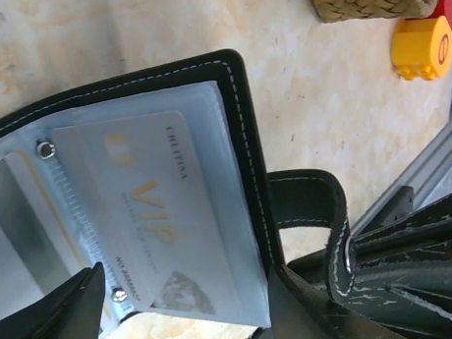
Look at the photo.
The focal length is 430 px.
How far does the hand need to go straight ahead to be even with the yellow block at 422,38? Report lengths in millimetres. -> about 250 mm
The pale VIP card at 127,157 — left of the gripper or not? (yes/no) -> yes
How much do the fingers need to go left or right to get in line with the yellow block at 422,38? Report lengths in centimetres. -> 19.1 cm to the right
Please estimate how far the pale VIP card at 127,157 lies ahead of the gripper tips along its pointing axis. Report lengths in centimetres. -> about 2.5 cm
